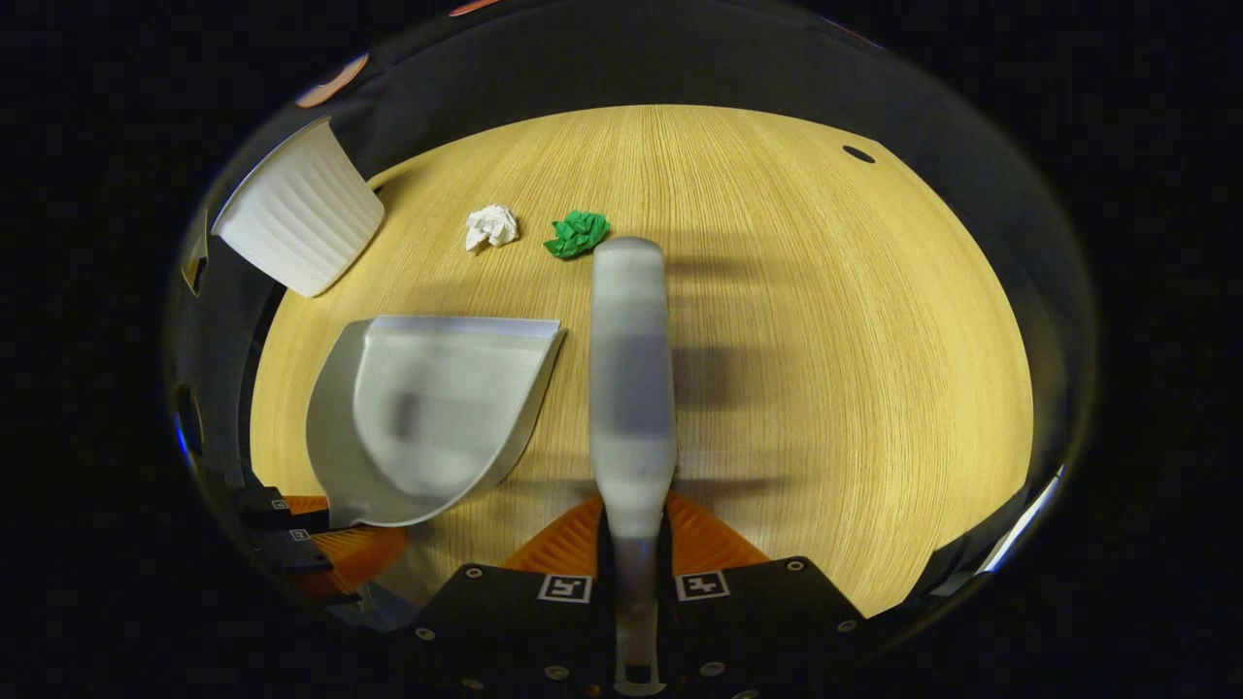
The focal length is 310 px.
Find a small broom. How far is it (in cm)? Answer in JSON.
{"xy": [631, 379], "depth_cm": 11.1}
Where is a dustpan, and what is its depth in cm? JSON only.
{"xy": [437, 408], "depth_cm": 18.0}
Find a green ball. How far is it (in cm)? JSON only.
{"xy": [577, 234], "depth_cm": 19.5}
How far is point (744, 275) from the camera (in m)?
0.190
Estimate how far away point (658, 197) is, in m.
0.228
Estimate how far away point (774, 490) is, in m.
0.140
